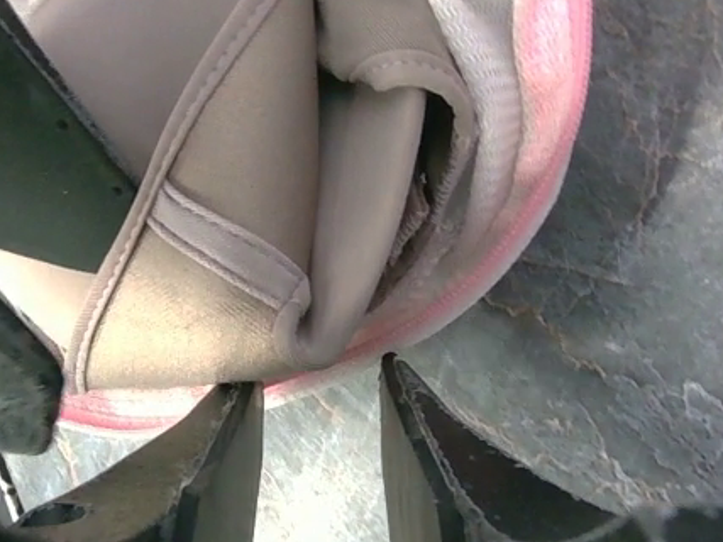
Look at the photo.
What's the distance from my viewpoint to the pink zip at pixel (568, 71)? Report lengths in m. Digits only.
0.116
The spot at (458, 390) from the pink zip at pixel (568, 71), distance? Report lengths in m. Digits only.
0.075
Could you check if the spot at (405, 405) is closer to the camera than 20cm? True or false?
true
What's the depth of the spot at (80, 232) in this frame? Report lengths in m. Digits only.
0.124
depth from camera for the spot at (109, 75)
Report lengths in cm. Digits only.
13.2
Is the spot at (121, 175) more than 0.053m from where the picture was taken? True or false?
true
